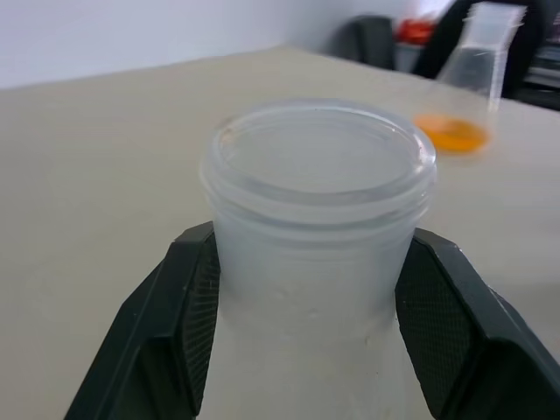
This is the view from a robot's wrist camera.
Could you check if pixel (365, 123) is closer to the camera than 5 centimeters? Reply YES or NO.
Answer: NO
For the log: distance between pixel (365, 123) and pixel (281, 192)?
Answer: 3.5 centimeters
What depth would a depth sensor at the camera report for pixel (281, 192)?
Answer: 6.7 centimeters
